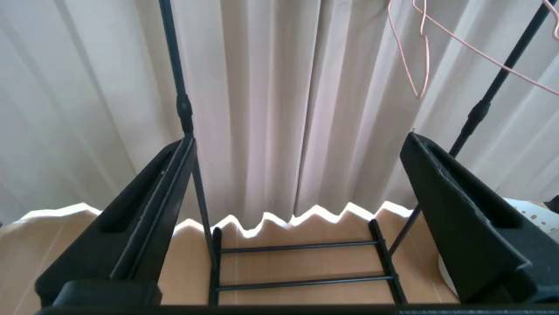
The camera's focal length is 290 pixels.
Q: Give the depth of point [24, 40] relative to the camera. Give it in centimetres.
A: 76.8 centimetres.
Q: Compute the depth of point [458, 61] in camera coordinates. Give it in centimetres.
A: Roughly 90.4 centimetres.
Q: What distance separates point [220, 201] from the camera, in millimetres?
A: Depth: 1263 millimetres.
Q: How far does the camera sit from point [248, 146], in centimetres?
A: It's 102.8 centimetres away.
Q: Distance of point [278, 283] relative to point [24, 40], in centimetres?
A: Around 115.3 centimetres.
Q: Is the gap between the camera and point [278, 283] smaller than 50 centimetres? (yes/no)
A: no
